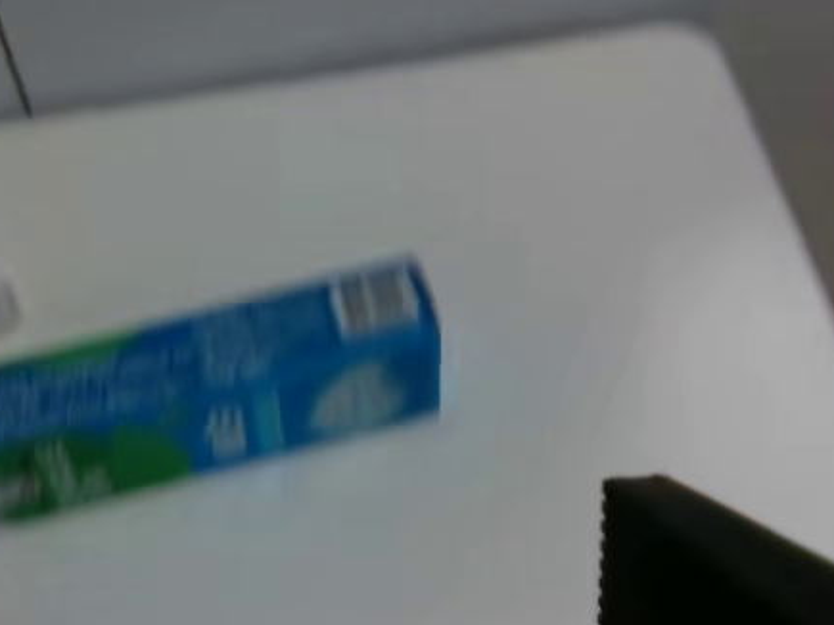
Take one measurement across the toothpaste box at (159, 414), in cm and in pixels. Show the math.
Actual size ≈ 6.6 cm
Opposite edges: (137, 329), (176, 479)
Apparent size = √((176 − 137)² + (479 − 329)²) = 155 px
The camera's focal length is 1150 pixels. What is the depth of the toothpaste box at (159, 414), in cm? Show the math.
Distance = focal length × actual size ÷ apparent size = 1150 × 6.6 ÷ 155 = 49.0 cm
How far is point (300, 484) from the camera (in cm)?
48.7
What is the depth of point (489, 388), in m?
0.514
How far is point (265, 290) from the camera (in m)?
0.558
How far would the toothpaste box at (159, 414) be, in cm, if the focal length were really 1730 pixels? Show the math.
Distance = focal length × actual size ÷ apparent size = 1730 × 6.6 ÷ 155 = 73.7 cm
